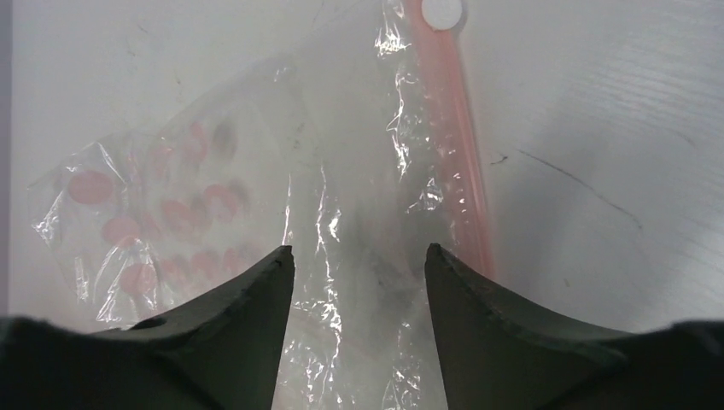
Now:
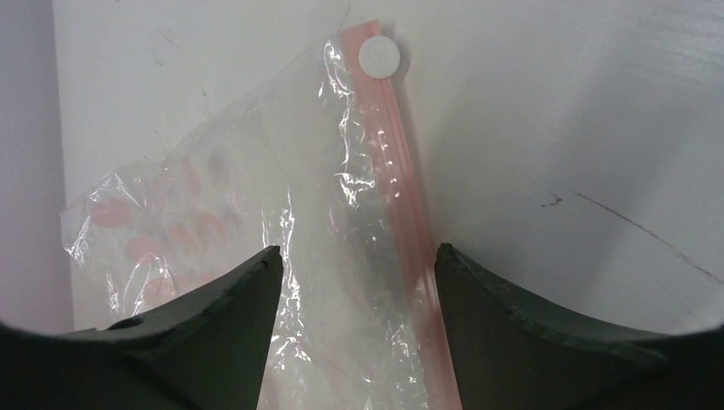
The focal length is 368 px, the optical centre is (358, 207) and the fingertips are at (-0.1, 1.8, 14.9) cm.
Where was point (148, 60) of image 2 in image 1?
[122, 49]
